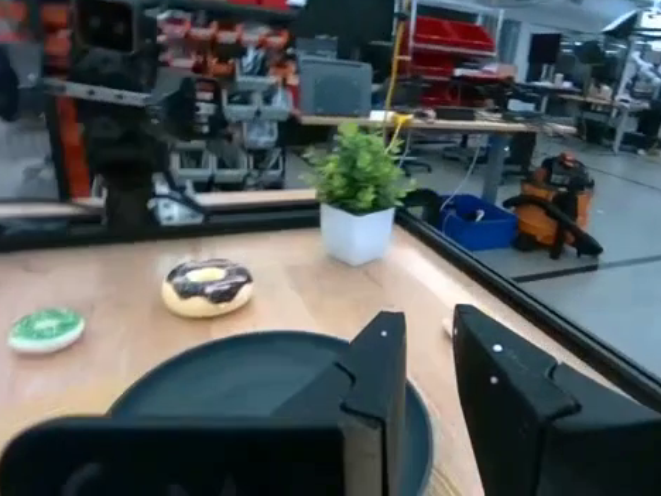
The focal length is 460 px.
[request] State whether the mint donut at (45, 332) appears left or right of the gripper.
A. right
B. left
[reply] B. left
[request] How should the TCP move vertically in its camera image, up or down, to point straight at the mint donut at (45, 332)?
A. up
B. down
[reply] B. down
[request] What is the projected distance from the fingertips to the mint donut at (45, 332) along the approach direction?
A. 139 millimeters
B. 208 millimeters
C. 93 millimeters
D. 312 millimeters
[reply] B. 208 millimeters
